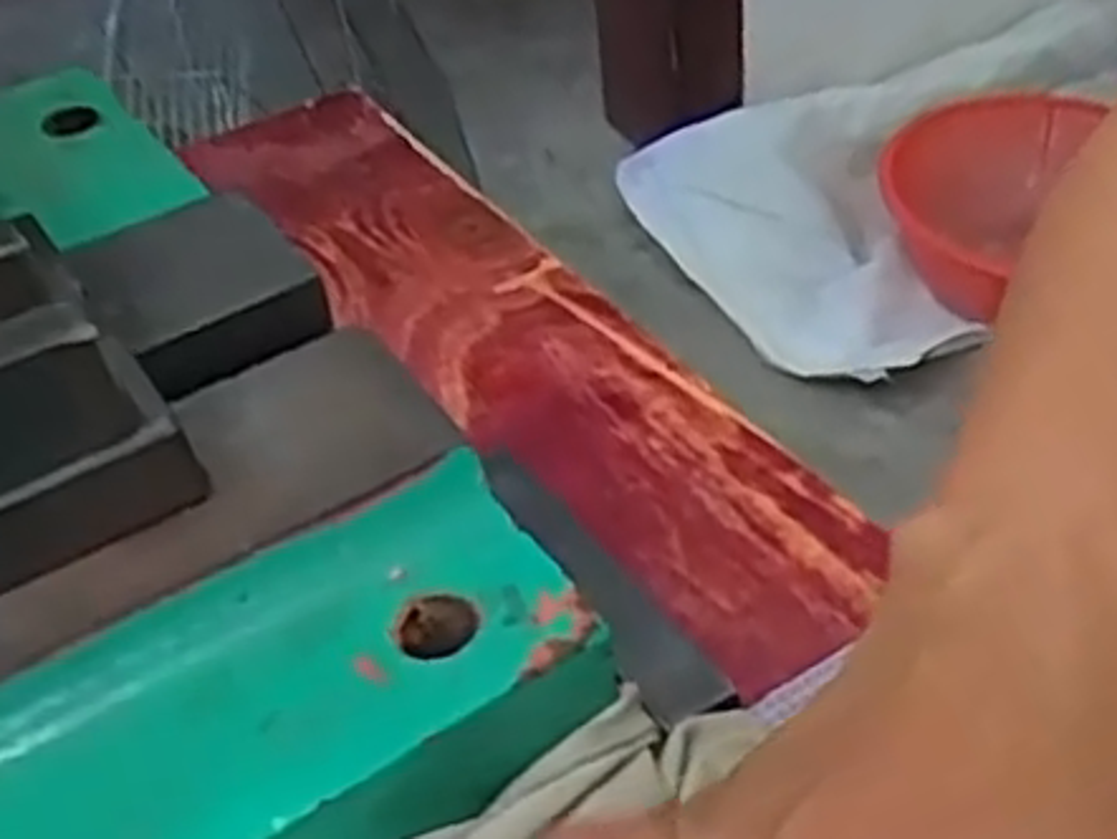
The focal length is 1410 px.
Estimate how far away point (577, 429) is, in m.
0.39
